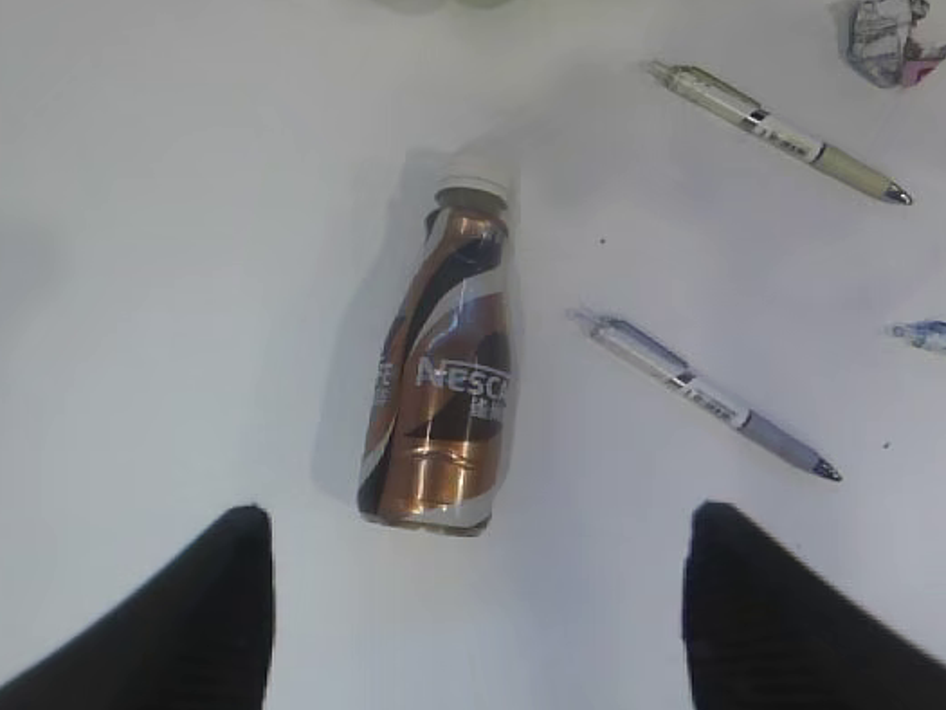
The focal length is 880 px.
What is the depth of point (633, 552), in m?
0.42
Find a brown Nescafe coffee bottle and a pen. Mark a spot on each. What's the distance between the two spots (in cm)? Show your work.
Brown Nescafe coffee bottle: at (433, 455), depth ≈ 35.2 cm
Pen: at (692, 83), depth ≈ 43.9 cm
Offset in the image plane ≈ 21.2 cm
Depth offset = 43.9 − 35.2 = 8.7 cm
Distance = √(offset in the image plane² + depth offset²) = √(21.2² + 8.7²) = 22.9 cm
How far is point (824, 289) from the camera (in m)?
0.44
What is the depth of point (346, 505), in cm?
40.2
